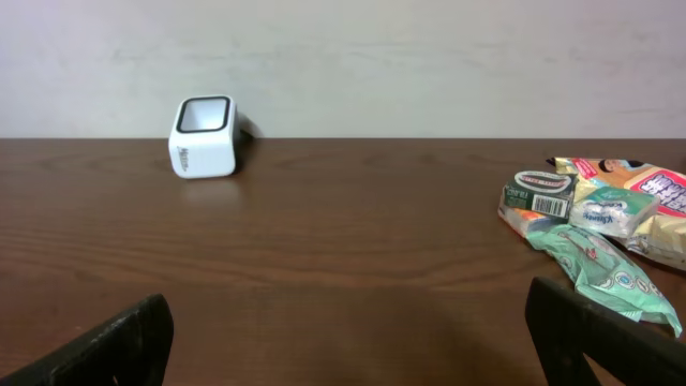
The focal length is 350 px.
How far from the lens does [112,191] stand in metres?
0.48

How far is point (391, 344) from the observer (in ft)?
0.88

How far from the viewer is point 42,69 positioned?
0.57 meters

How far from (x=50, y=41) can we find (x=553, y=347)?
739 millimetres

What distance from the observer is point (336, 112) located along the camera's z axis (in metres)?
0.58

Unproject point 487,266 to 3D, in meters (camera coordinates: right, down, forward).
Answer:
(0.144, 0.073, 0.339)

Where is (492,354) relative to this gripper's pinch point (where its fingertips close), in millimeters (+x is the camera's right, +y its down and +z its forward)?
(115, 88, 165)

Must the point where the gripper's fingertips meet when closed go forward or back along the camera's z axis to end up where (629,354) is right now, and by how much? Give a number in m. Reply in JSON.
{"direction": "back", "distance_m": 0.034}

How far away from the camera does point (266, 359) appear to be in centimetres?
26.1

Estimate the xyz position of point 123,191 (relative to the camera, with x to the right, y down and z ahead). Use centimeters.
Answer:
(-30.0, 0.0, 47.9)

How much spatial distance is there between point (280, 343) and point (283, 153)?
13.79 inches

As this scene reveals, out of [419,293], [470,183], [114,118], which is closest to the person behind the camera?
[419,293]

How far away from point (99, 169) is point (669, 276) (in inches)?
28.36

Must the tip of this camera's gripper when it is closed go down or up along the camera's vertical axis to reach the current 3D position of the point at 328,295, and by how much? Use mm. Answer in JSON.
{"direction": "down", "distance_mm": 59}

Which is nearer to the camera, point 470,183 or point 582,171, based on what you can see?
point 582,171

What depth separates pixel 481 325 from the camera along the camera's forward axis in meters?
0.28

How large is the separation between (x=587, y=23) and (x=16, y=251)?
779mm

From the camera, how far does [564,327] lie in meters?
0.07

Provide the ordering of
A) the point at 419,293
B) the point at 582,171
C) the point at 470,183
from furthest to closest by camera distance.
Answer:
the point at 470,183 → the point at 582,171 → the point at 419,293

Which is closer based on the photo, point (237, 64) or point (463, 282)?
point (463, 282)

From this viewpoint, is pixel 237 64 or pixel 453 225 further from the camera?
pixel 237 64

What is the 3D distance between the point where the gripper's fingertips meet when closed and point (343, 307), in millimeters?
217

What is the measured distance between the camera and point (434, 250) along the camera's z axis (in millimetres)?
360

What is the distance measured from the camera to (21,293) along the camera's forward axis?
32.3 cm

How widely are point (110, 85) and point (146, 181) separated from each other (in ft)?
0.68

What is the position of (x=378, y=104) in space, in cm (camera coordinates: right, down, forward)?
(6.3, -14.1, 56.5)

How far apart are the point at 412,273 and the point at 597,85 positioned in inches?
18.16
